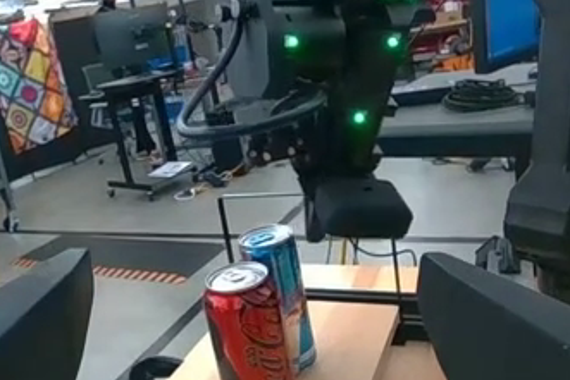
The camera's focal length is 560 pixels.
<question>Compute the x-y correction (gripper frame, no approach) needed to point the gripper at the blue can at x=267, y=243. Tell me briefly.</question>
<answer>The gripper should go 4.3 cm right and 17.2 cm down.</answer>
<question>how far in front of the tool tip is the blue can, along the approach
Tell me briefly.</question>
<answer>Something like 35.6 cm.</answer>
